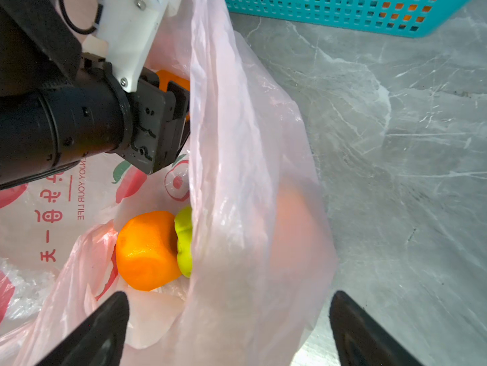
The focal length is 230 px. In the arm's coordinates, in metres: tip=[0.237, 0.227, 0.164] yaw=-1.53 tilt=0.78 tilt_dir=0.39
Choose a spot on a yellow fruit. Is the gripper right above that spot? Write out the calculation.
Yellow fruit: at (147, 239)
Spot straight below the gripper: (272, 262)
Gap right in the picture ≈ -0.103 m
Gap up in the picture ≈ 0.022 m
Picture right, in the arm's axes = (cos(yaw), sin(yaw)) = (cos(-1.53), sin(-1.53)) = (0.041, -0.999)
Picture up, in the arm's axes = (-sin(yaw), cos(yaw)) = (0.999, 0.041)
Move = gap right × picture right + gap up × picture up = -0.103 × (0.041, -0.999) + 0.022 × (0.999, 0.041) = (0.018, 0.104) m
Target = tip + move = (0.237, 0.227) + (0.018, 0.104) = (0.255, 0.331) m
Distance to move = √(0.018² + 0.104²) = 0.106 m
Lined up (within 0.02 m)? 0.106 ≥ 0.02, so no
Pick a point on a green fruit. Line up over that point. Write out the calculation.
Green fruit: at (183, 218)
Spot straight below the gripper: (272, 262)
Gap right in the picture ≈ -0.072 m
Gap up in the picture ≈ 0.040 m
Picture right, in the arm's axes = (cos(yaw), sin(yaw)) = (cos(-1.53), sin(-1.53)) = (0.041, -0.999)
Picture up, in the arm's axes = (-sin(yaw), cos(yaw)) = (0.999, 0.041)
Move = gap right × picture right + gap up × picture up = -0.072 × (0.041, -0.999) + 0.040 × (0.999, 0.041) = (0.037, 0.074) m
Target = tip + move = (0.237, 0.227) + (0.037, 0.074) = (0.274, 0.301) m
Distance to move = √(0.037² + 0.074²) = 0.083 m
Lined up before moving (within 0.02 m)? 0.083 ≥ 0.02, so no
